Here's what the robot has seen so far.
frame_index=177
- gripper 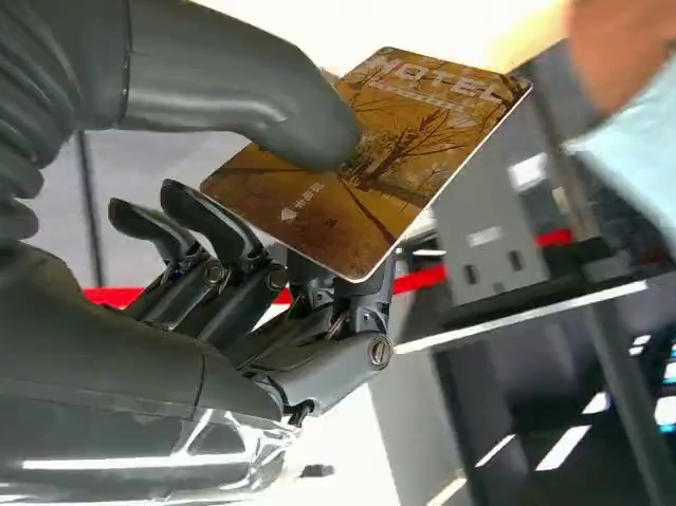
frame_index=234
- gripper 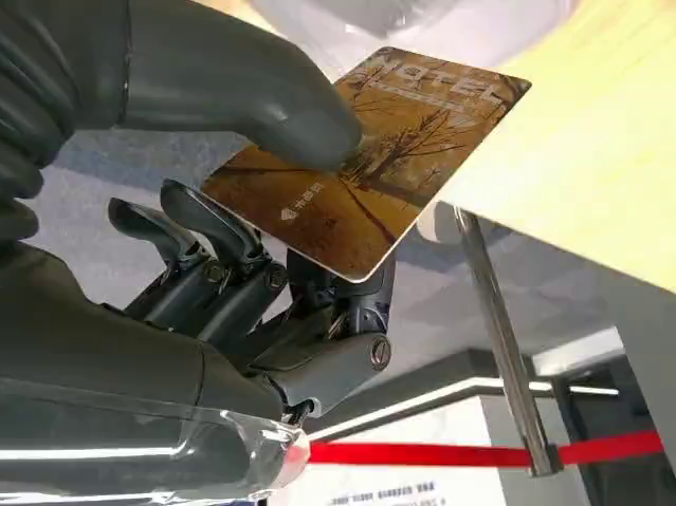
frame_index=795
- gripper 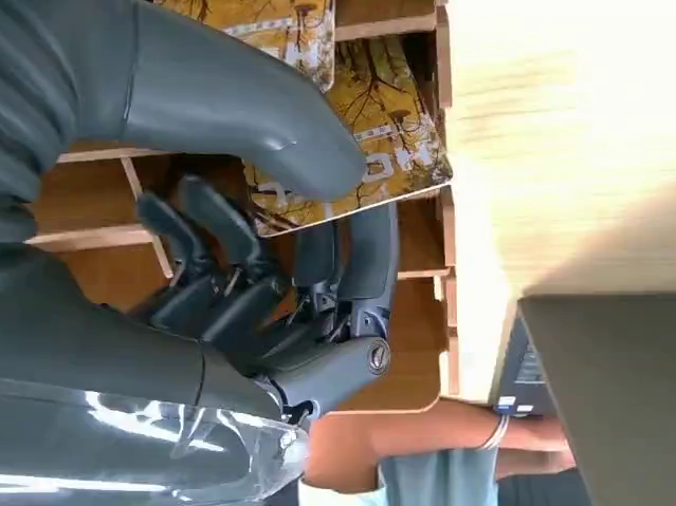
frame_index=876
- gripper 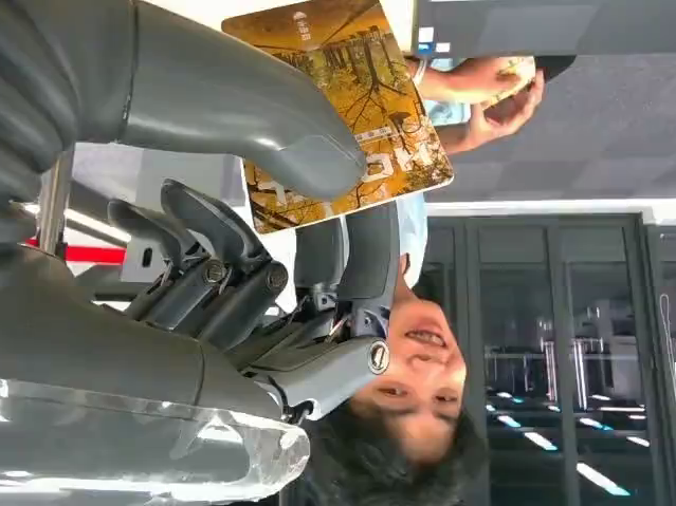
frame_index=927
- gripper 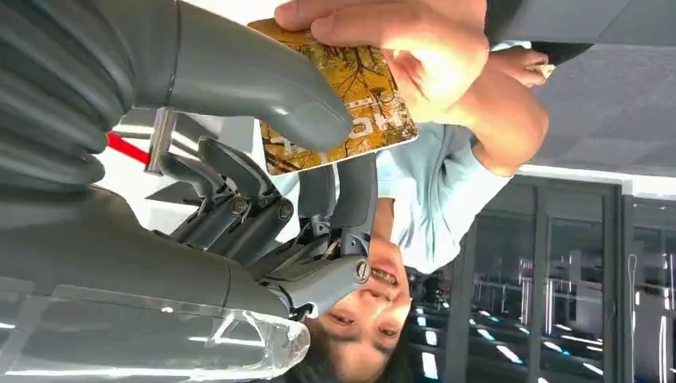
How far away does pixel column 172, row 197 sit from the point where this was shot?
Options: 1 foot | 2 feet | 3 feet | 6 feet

3 feet

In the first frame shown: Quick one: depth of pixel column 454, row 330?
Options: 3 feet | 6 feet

3 feet

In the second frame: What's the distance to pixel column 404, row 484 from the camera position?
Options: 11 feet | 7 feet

11 feet

